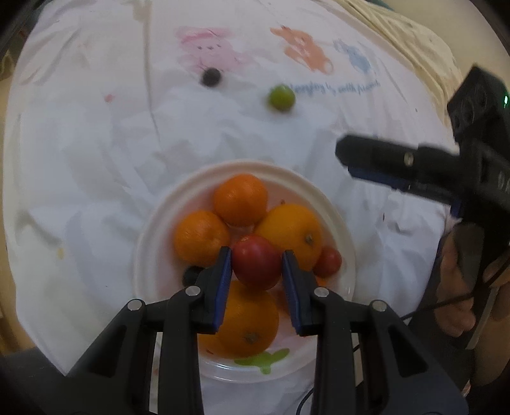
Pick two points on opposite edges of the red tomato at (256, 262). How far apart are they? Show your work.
Physical size ~ 3.4 cm
Edge pixels: (256, 235), (256, 289)
Size in pixels = 289 - 235 = 54 px
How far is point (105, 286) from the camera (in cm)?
11.3
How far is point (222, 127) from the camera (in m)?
0.19
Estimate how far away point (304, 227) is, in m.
0.14
